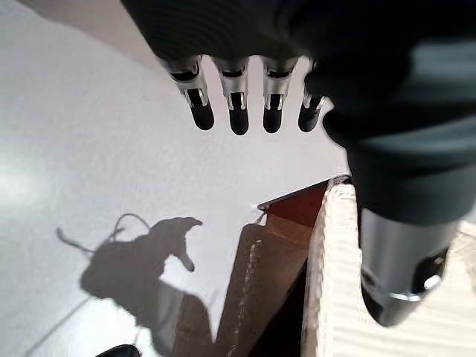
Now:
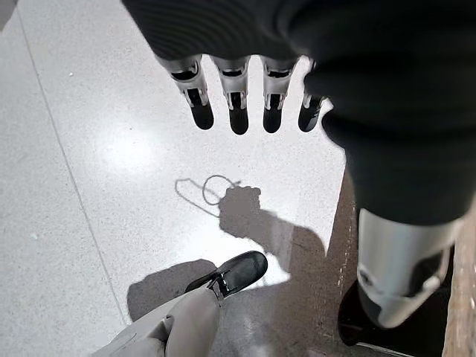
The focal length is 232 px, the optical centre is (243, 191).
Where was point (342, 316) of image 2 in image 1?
out of view
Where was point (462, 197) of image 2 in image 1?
on the gripper
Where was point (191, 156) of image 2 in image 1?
[54, 218]
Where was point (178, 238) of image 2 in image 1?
[11, 334]
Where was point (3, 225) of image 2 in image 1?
out of view
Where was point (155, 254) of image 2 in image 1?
out of view
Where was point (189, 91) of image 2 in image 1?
on the gripper
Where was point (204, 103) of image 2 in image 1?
on the gripper
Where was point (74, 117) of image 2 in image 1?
out of view
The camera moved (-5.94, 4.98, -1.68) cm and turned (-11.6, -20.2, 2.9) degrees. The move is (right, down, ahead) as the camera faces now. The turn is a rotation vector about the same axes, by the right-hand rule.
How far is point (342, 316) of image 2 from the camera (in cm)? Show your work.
In image 1: out of view, so can't triangulate
Depth ≈ 50.4 cm
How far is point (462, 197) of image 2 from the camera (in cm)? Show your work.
In image 1: it moves with the camera, so can't triangulate
Depth ≈ 6.1 cm
